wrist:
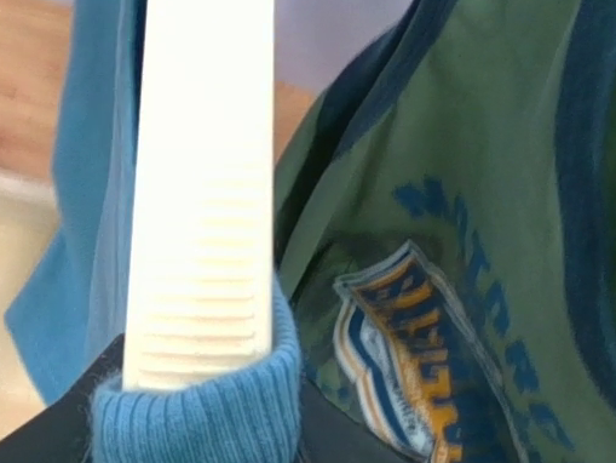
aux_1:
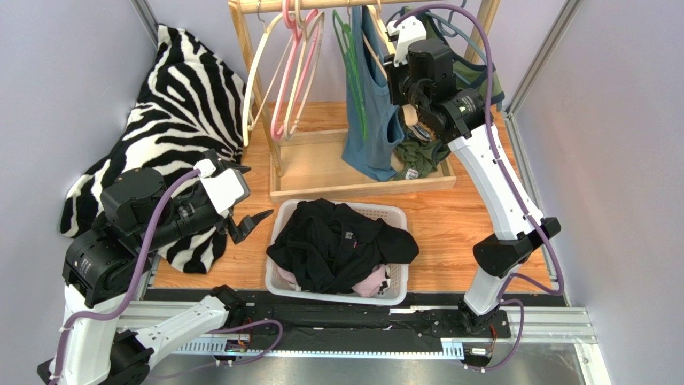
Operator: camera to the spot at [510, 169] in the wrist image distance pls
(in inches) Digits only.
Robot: 11.6
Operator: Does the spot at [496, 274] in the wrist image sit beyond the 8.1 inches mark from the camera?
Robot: Yes
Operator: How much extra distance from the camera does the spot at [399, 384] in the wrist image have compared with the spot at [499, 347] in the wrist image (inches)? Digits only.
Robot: 2.7
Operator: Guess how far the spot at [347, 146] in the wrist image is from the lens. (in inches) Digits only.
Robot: 14.2
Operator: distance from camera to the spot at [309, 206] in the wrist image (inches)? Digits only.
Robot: 15.7
